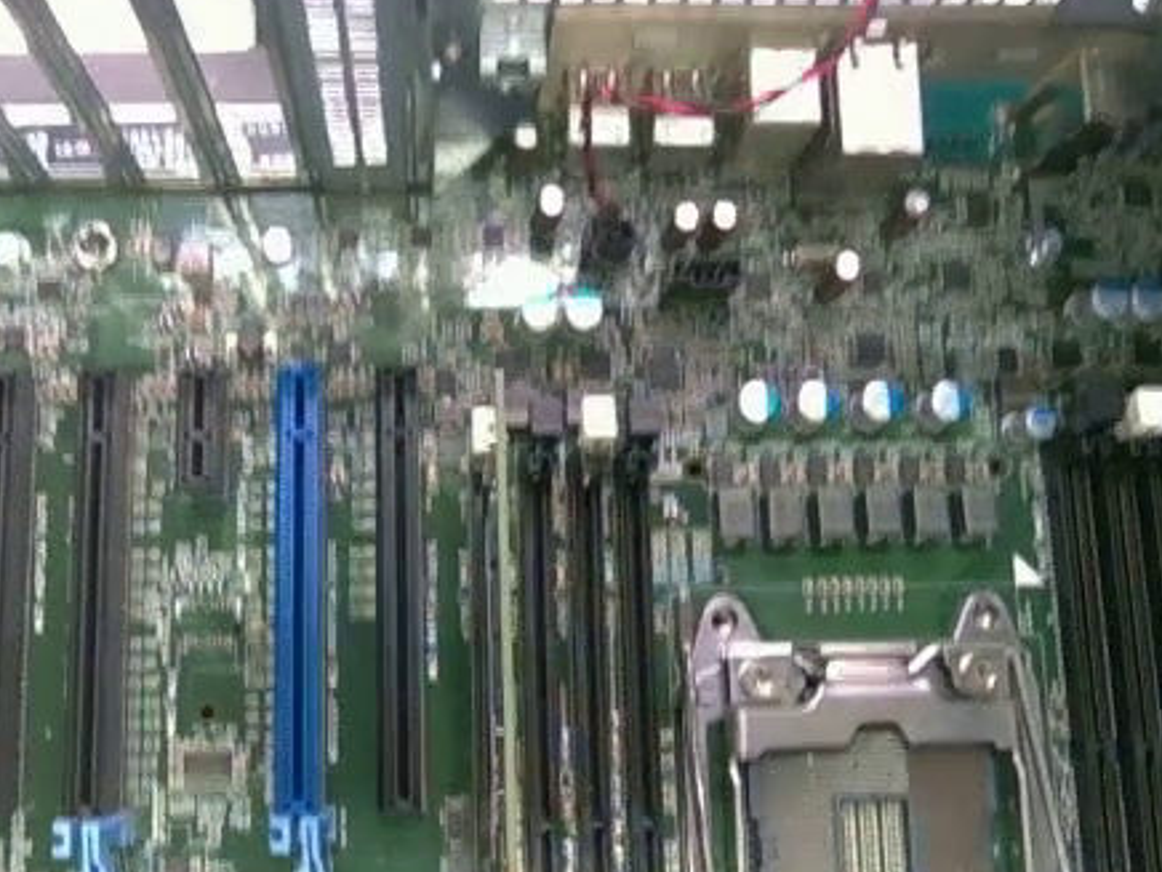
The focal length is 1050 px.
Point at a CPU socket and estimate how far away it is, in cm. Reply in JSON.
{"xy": [870, 825], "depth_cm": 21.3}
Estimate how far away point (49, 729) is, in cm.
21.4
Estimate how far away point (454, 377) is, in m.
0.227
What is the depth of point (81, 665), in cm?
21.2
